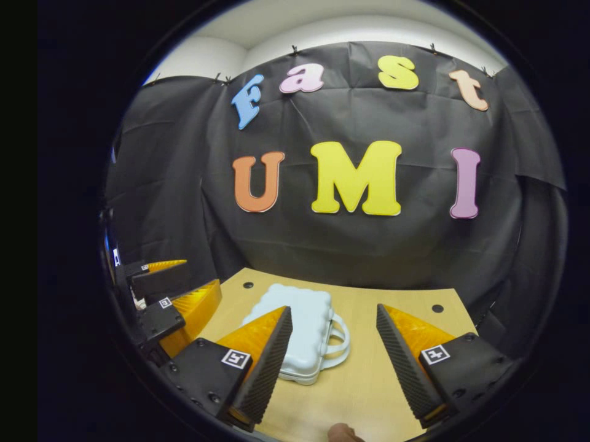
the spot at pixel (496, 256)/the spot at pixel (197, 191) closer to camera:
The spot at pixel (496, 256).
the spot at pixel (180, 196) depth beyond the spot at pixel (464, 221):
41.3 centimetres.
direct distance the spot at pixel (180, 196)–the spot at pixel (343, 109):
99.3 centimetres.
